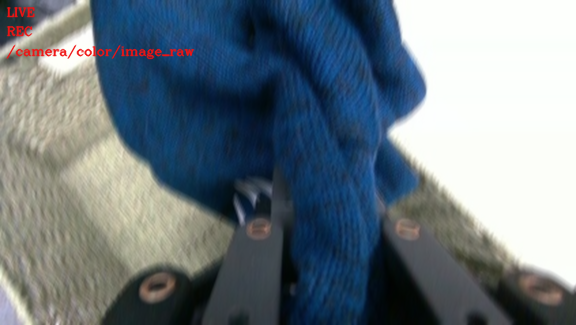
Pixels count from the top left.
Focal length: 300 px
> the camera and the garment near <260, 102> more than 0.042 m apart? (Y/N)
Y
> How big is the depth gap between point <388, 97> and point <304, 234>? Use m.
0.036 m
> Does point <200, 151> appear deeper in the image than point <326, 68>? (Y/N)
Y
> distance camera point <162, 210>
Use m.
0.310 m
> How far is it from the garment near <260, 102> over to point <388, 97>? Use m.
0.049 m
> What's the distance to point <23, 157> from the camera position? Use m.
0.292 m
